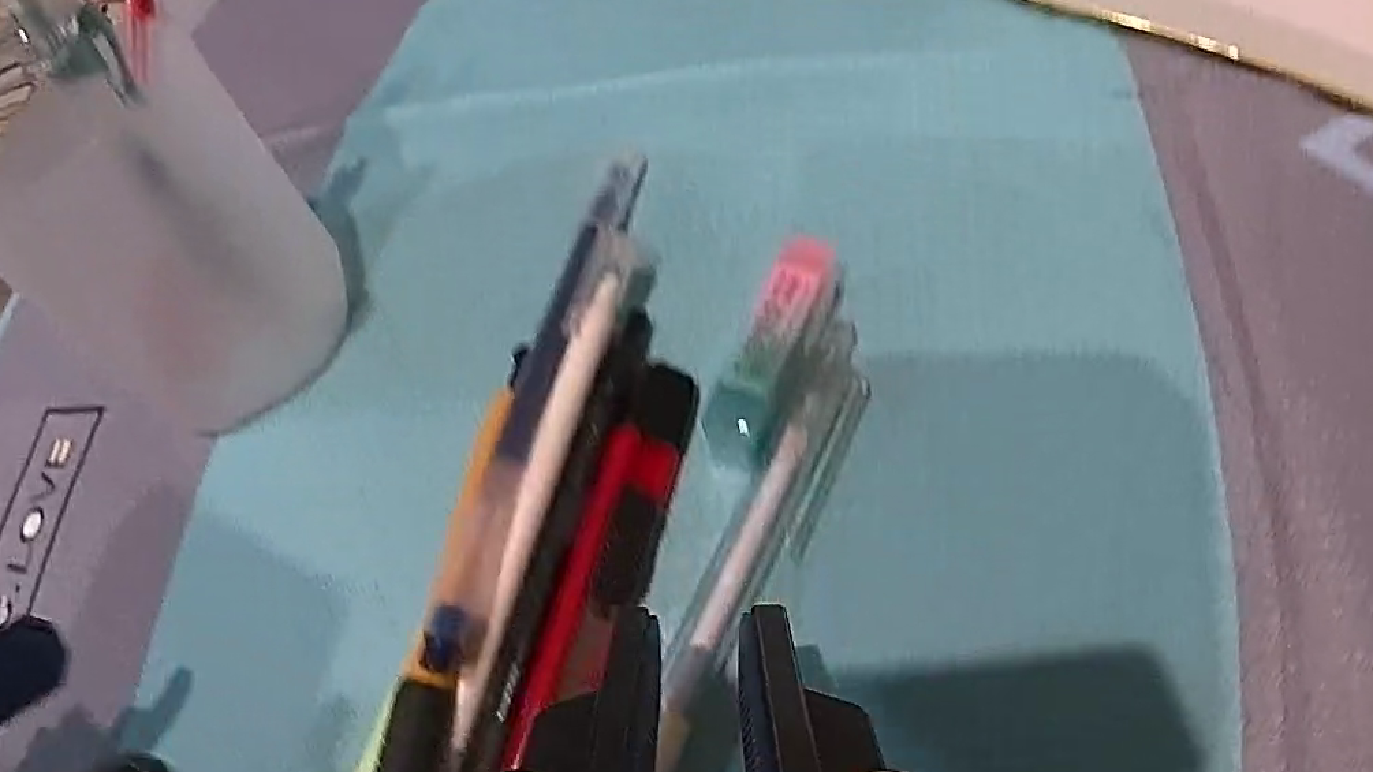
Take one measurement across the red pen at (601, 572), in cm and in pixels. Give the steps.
True size ~ 1.6 cm
Edge pixels: (567, 560), (646, 588)
Size in pixels = sqrt((646 - 567)**2 + (588 - 560)**2) = 84 px
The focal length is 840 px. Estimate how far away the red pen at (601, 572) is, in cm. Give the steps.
Distance = focal length * true size / size in pixels = 840 * 1.6 / 84 = 16.0 cm
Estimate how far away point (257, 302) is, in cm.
18.8
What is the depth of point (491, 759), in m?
0.148
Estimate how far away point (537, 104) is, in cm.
24.9
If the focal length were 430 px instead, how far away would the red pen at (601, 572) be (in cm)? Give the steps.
Distance = focal length * true size / size in pixels = 430 * 1.6 / 84 = 8.2 cm
